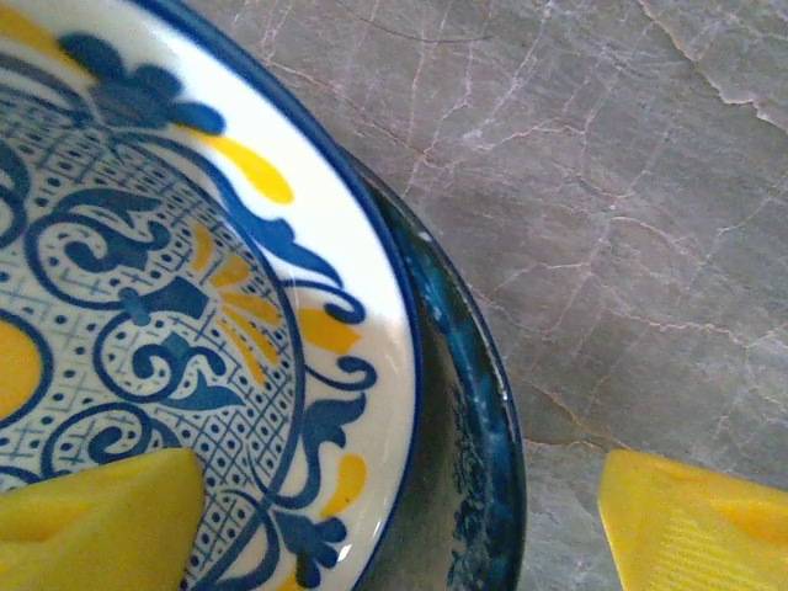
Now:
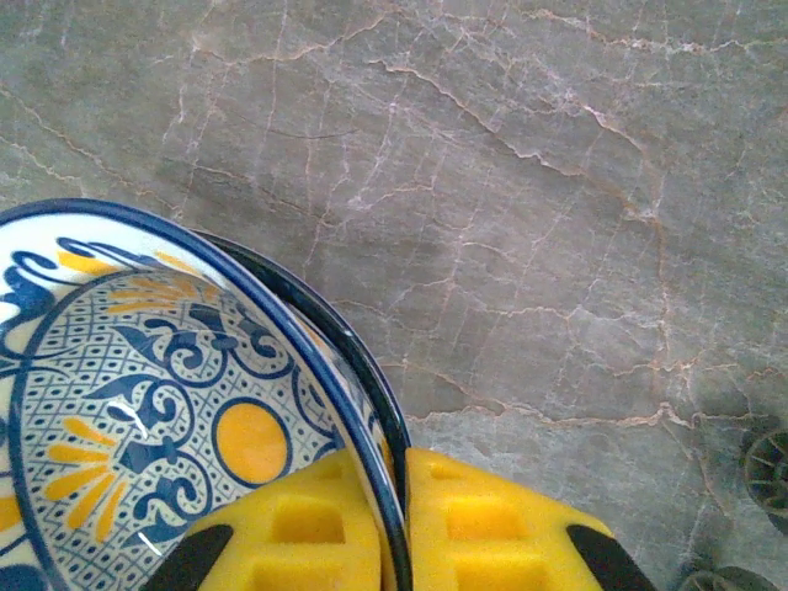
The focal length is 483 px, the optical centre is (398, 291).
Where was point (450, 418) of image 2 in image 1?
[549, 451]
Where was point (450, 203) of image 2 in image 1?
[606, 157]
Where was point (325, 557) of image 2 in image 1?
on the gripper
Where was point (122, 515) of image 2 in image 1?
hidden
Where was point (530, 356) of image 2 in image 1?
[680, 390]
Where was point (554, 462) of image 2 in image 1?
hidden
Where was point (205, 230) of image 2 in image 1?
hidden
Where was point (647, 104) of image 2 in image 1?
out of view
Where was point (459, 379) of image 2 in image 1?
[573, 404]
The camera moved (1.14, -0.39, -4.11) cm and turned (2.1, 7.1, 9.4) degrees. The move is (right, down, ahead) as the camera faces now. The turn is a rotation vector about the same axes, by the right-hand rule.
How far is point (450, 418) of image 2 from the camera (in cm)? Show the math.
In image 1: (549, 451)
Lens distortion: small
Without the rotation = (549, 451) rotated by (-2.1, -7.1, -9.4) degrees = (512, 444)
Shift in x = 512 − 450 = 62 px
Pixels from centre = 512 − 398 = 114 px
Depth = (focal length × move right − pixels from centre × move ahead) ÷ shift = (483 × 1.14 − 114 × (-4.11)) ÷ 62 = (550.62 − (-468.54)) ÷ 62 = 1019.16 ÷ 62 = 16.4 cm
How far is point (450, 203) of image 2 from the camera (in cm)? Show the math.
In image 1: (606, 157)
Lens distortion: small
Without the rotation = (606, 157) rotated by (-2.1, -7.1, -9.4) degrees = (515, 155)
Shift in x = 515 − 450 = 65 px
Pixels from centre = 515 − 398 = 117 px
Depth = (focal length × move right − pixels from centre × move ahead) ÷ shift = (483 × 1.14 − 117 × (-4.11)) ÷ 65 = (550.62 − (-480.87)) ÷ 65 = 1031.49 ÷ 65 = 15.9 cm
